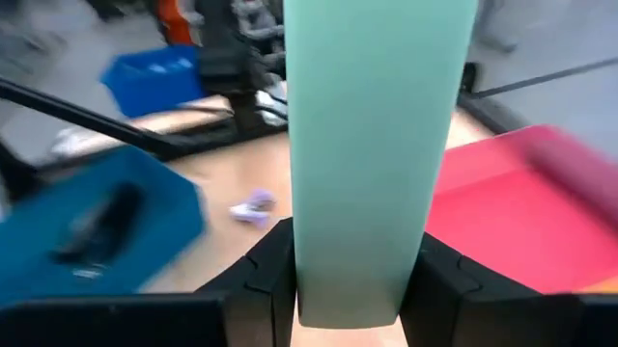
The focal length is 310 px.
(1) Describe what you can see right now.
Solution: A pale green object is close to the camera between two black gripper fingers, with a blurry table behind it holding a blue bin, a pinkish-red bin, a small purple item and some dark equipment.
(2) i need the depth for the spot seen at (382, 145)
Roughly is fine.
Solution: The depth of the spot seen at (382, 145) is 5 cm.
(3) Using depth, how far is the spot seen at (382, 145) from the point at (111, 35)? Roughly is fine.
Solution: distance from the spot seen at (382, 145) to the point at (111, 35) is roughly 414 cm
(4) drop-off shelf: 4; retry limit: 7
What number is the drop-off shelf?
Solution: The drop-off shelf is number 4.
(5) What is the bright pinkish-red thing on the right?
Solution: It looks like a shallow bin or tray.
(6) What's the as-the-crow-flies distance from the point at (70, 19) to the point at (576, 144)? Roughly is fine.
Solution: The point at (70, 19) and the point at (576, 144) are 443 cm apart.
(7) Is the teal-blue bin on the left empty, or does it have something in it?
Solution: It has something in it, including a dark object.
